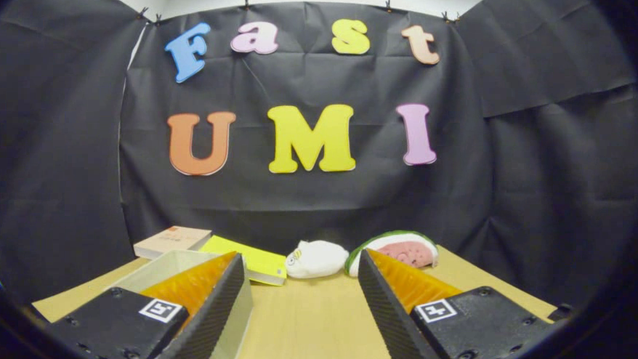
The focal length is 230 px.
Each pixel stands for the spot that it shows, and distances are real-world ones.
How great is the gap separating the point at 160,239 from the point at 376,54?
118.3 cm

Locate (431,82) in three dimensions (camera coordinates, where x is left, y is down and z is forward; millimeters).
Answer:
(-535, -500, 912)

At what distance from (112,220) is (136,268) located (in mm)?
422

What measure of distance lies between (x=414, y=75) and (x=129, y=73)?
1386mm

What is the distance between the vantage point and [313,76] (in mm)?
882

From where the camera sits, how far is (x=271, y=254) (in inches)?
26.96

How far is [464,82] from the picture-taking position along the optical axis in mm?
904

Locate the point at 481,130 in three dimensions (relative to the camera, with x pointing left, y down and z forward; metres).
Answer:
(-0.799, -0.247, 0.916)

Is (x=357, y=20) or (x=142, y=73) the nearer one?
(x=142, y=73)

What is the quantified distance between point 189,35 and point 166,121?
525mm

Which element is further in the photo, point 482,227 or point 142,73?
point 482,227

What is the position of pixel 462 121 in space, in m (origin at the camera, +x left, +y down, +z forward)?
(-0.684, -0.291, 0.923)

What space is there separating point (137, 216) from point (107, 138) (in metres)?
0.433

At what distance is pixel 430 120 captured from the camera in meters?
0.922

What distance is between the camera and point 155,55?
2.573 feet

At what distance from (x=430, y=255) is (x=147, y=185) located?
1.103m

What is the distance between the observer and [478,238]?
0.959 m

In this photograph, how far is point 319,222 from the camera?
3.009 ft

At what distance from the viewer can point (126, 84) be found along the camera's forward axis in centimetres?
74.2

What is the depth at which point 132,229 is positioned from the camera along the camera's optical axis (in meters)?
0.801
